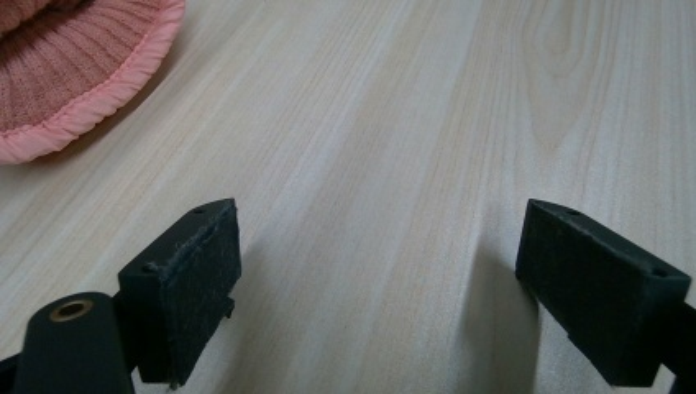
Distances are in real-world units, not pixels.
The distance of the point at (x=560, y=343) from the point at (x=611, y=50) is about 12.7 centimetres.
Seen from the camera, the point at (x=435, y=294) lies at a depth of 10.0 centimetres.
Along the camera's viewing axis, the point at (x=266, y=209) is 11.2 centimetres out.
The depth of the point at (x=545, y=25) is 15.5 centimetres.
When the point at (x=570, y=253) and the point at (x=560, y=343) are compared by camera distance, the farther is the point at (x=560, y=343).
The estimated depth of the point at (x=611, y=50) from the camera is 14.8 centimetres.
The depth at the point at (x=278, y=32) is 15.2 centimetres.
